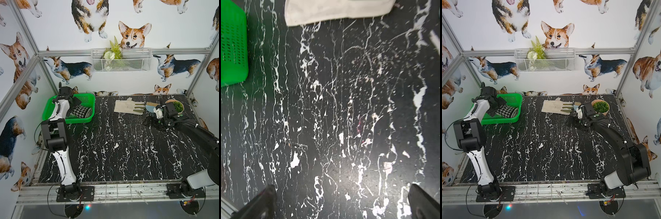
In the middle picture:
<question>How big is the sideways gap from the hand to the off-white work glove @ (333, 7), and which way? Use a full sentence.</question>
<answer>To line the gripper up with the off-white work glove @ (333, 7), it needs to move 2.0 cm to the left.</answer>
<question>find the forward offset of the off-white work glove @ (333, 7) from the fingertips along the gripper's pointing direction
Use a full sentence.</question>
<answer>The remaining forward travel before the fingers are even with the off-white work glove @ (333, 7) is 24.2 cm.</answer>
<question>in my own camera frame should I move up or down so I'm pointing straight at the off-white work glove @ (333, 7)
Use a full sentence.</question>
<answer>In image space, the end effector points at the off-white work glove @ (333, 7) after moving up.</answer>
